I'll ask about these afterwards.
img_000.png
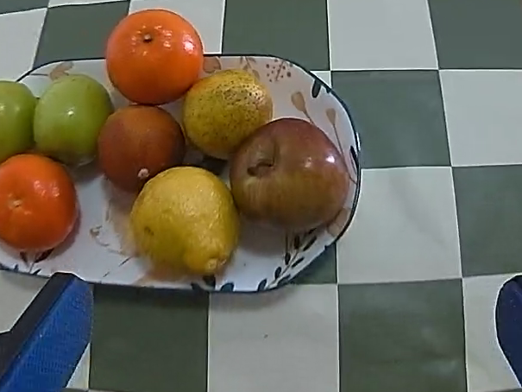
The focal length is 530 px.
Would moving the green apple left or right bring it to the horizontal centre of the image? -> right
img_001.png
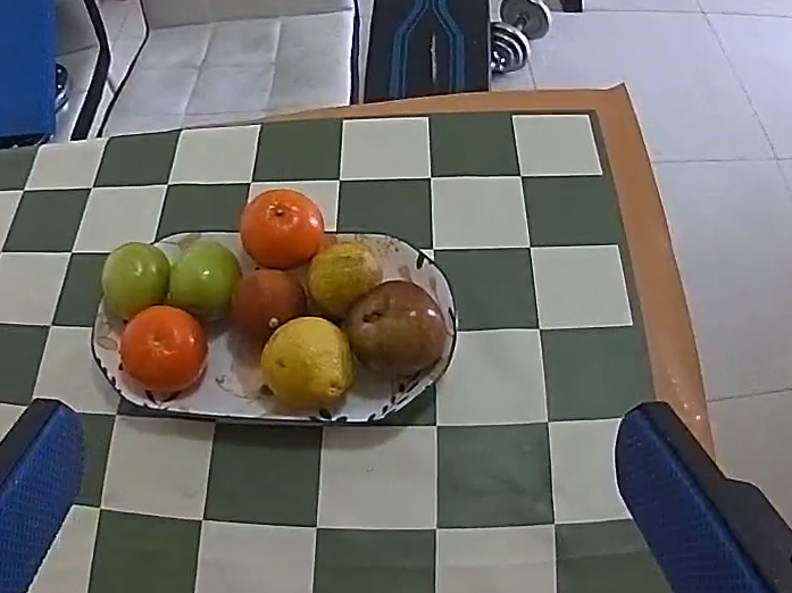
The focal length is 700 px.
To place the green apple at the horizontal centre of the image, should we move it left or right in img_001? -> right
